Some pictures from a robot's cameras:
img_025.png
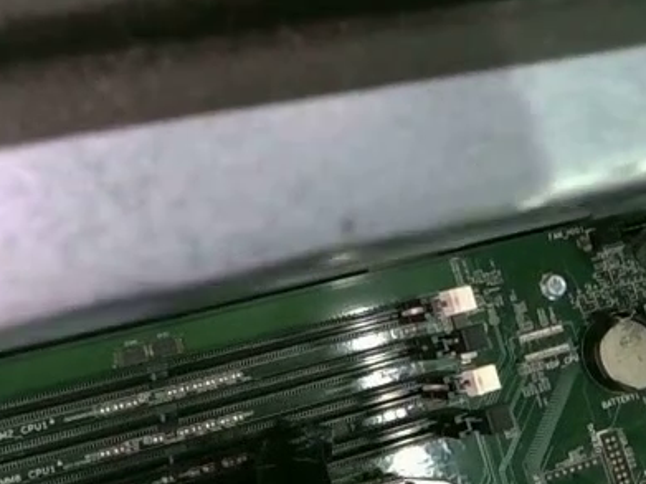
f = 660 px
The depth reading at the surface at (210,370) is 6.7 inches.
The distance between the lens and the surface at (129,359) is 6.5 inches.
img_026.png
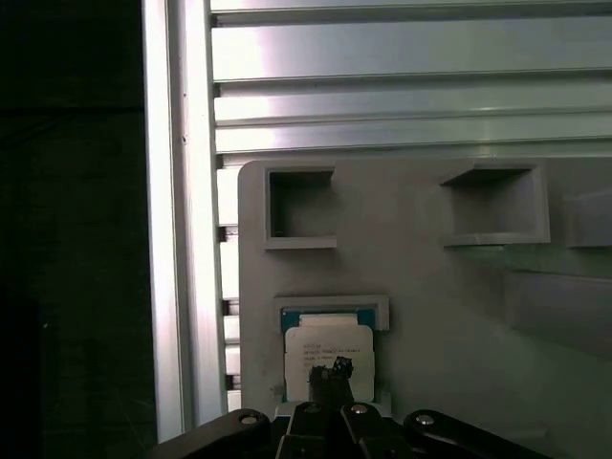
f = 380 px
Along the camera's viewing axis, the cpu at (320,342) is 7.2 inches out.
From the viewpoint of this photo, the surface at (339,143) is 8.3 inches away.
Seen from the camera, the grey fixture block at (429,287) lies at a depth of 7.9 inches.
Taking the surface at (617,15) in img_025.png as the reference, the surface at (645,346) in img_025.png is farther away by 6.7 inches.
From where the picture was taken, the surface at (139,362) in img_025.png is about 6.5 inches away.
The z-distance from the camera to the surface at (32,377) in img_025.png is 6.2 inches.
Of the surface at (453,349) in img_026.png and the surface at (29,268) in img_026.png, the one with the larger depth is the surface at (29,268) in img_026.png.
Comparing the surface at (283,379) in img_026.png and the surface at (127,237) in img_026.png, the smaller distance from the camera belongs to the surface at (283,379) in img_026.png.
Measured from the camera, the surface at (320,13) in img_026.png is 8.4 inches away.
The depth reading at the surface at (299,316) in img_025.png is 7.1 inches.
